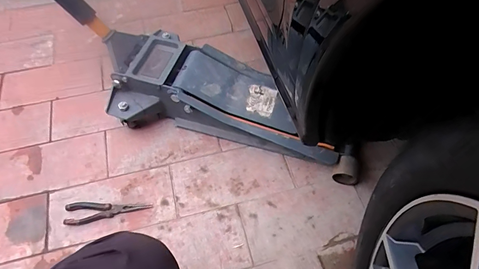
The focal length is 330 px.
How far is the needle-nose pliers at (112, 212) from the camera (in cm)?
78.9
